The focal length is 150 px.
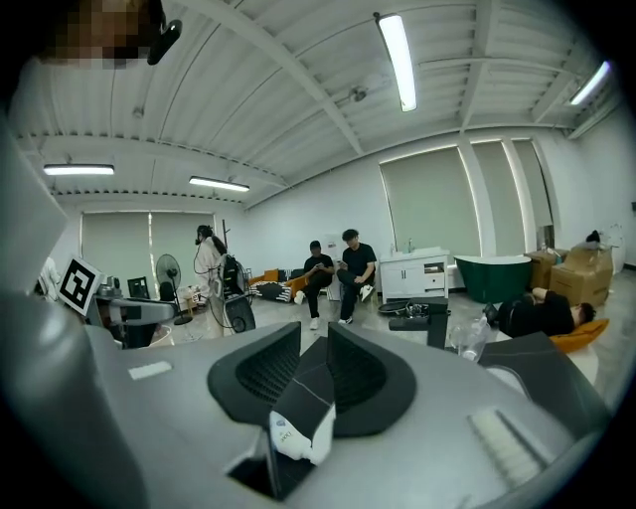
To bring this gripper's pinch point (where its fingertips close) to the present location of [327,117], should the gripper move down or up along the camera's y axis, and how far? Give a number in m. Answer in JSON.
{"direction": "up", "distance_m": 1.868}

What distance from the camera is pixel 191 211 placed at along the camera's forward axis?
3.22 m

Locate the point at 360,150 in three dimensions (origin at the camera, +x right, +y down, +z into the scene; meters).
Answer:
(0.821, -1.703, 2.303)

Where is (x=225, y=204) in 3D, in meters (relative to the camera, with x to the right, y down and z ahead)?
(-2.582, -1.293, 3.987)

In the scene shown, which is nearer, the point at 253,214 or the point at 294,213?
the point at 294,213

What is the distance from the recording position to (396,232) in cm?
251.5

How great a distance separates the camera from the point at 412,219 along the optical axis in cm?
234.1

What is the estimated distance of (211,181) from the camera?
2180 millimetres

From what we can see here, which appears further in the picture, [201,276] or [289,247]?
[289,247]

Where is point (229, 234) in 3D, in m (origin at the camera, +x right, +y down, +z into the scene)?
(-2.431, -0.411, 4.041)

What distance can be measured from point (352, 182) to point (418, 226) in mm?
1495

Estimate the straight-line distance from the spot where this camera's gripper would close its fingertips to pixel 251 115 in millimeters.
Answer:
2316

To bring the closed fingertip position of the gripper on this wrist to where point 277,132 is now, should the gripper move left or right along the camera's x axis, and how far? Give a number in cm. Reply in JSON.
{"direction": "left", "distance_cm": 51.1}

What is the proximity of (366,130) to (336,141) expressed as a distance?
0.54 metres

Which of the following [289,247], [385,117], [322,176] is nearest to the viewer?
[385,117]

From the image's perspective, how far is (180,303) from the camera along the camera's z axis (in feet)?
8.63

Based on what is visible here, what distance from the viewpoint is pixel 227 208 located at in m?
4.04

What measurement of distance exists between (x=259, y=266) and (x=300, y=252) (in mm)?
1581

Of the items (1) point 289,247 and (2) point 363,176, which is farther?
(1) point 289,247

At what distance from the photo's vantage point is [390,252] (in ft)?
8.43

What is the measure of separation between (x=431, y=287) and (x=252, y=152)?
137.00 inches

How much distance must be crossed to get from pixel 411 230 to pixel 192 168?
4043 mm

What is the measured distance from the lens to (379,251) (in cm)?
267.8

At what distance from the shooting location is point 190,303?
271.0cm

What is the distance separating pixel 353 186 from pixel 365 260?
1.58 m

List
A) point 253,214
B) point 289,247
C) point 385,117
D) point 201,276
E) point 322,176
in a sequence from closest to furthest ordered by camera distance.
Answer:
point 201,276
point 385,117
point 322,176
point 289,247
point 253,214

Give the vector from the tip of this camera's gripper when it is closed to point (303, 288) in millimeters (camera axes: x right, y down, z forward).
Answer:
(-131, 530, 2023)
